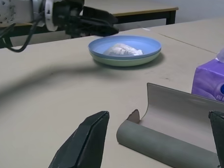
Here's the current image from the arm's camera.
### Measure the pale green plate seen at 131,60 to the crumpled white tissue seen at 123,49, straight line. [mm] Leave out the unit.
35

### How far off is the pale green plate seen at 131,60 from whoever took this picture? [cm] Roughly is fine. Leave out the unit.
44

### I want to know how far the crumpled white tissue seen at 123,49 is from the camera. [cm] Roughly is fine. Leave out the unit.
45

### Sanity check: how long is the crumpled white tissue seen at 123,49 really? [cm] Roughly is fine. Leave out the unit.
8

